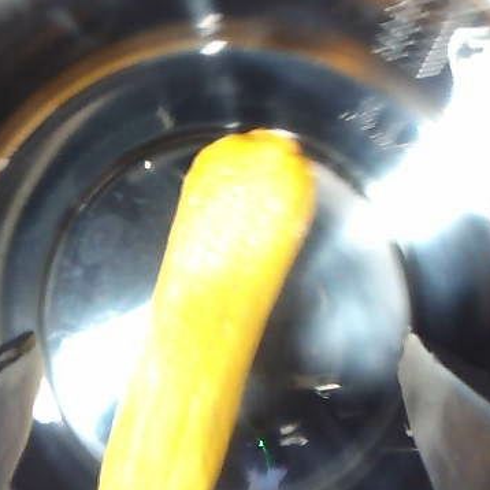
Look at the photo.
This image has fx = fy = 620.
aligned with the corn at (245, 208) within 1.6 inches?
Yes
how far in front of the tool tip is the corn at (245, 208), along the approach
4.3 centimetres
